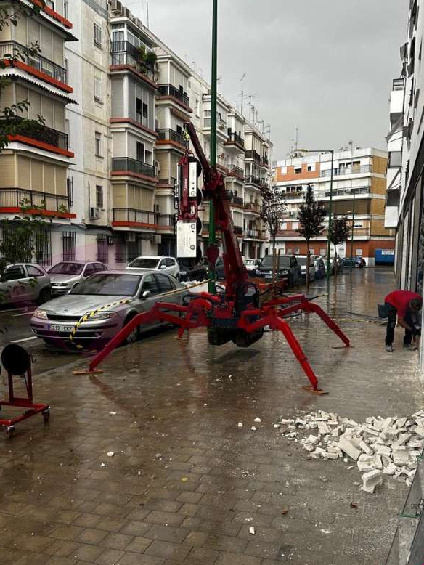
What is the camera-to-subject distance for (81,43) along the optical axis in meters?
33.4

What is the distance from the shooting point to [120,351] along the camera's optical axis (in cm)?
1045

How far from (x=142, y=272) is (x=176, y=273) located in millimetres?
10077

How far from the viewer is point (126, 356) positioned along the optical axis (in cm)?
997

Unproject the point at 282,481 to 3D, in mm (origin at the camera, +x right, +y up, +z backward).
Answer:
(615, -1727, -4607)

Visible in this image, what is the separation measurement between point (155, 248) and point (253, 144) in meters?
32.0

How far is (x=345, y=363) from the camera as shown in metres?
9.26

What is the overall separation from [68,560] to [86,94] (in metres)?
34.0

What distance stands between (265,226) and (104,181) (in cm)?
3849

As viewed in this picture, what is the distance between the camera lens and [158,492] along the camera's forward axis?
4400 millimetres

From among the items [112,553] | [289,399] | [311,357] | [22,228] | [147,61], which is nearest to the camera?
[112,553]

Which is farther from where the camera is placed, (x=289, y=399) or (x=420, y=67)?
(x=420, y=67)

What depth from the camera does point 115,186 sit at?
1449 inches

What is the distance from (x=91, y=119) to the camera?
34.4 metres

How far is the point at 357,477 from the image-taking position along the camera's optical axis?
467 centimetres

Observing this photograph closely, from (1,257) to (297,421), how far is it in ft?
12.0

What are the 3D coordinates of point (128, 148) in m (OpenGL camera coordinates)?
(-5.63, 9.07, -37.14)

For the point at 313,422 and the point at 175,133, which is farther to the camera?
the point at 175,133

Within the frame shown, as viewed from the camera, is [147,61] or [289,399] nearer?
[289,399]

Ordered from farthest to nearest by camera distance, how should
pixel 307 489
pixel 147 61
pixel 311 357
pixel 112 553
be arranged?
pixel 147 61 → pixel 311 357 → pixel 307 489 → pixel 112 553

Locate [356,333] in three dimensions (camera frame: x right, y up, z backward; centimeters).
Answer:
(343, -121, -1262)

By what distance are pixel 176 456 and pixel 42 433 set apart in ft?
5.36

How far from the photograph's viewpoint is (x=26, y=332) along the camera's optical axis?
13324mm
